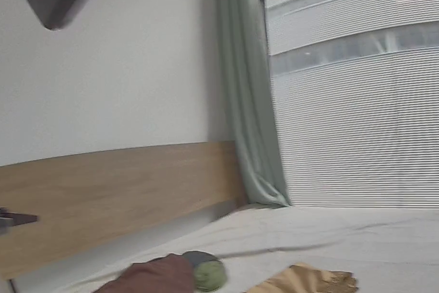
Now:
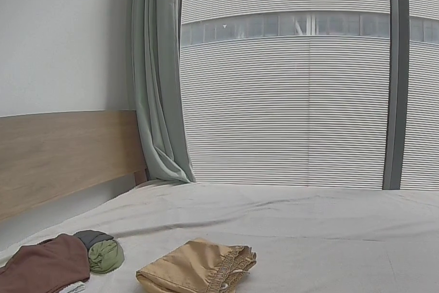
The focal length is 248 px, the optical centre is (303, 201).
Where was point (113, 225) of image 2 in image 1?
[217, 246]
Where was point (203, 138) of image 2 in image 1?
[297, 162]
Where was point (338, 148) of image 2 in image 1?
[434, 166]
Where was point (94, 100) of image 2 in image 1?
[197, 133]
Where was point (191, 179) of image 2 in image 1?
[288, 203]
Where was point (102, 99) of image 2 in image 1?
[205, 131]
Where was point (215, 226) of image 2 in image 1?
[315, 250]
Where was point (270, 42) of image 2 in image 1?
[354, 64]
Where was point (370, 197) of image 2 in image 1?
out of view
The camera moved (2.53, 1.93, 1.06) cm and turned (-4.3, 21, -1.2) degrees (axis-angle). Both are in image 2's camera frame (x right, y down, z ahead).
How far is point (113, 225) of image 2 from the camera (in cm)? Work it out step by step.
In image 1: (217, 246)
Lens distortion: too large to triangulate
Estimated depth ~ 83.3 cm
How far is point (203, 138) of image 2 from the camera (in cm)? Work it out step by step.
In image 1: (297, 162)
Lens distortion: too large to triangulate
Estimated depth ~ 149.3 cm
